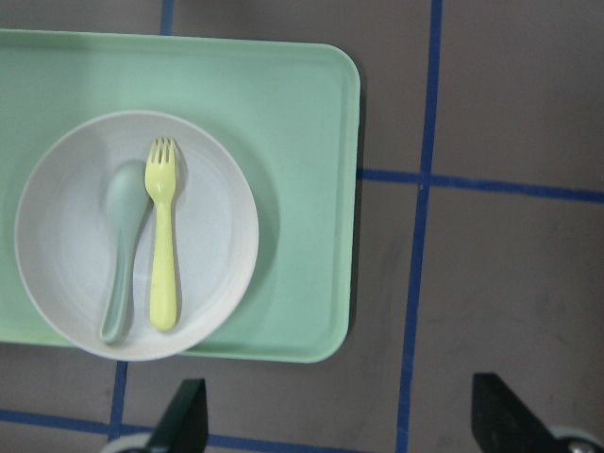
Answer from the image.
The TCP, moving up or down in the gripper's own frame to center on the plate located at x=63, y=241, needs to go 0.025 metres up.
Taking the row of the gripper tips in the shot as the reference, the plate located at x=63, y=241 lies above it.
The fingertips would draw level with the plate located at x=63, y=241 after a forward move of 0.208 metres.
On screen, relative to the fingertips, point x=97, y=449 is lower.
